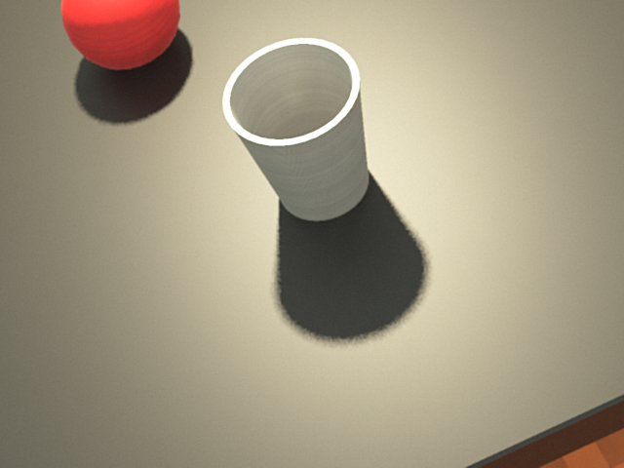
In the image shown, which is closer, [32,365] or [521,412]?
[521,412]

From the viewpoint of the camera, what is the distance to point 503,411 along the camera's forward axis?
0.879 meters

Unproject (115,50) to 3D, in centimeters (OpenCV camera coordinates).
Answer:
(-11.4, -10.7, 104.1)

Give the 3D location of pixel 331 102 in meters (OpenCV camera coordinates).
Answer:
(0.011, -0.071, 0.974)

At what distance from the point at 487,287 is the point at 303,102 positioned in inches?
5.80

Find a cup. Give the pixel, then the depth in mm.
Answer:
[299,106], 981 mm

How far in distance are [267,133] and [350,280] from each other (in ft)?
0.313

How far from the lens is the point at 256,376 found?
0.925 m

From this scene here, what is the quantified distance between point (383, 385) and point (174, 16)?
278 mm

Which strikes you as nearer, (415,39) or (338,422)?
(338,422)

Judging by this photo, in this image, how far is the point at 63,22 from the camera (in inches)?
41.60

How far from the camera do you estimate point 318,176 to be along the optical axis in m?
0.939

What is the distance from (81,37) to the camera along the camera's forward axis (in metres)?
1.043

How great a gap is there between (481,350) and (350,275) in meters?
0.088

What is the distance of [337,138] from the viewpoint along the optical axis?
0.921 meters

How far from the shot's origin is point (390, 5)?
1063 millimetres

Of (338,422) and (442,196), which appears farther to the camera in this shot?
(442,196)

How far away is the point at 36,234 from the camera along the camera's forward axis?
101.7 centimetres
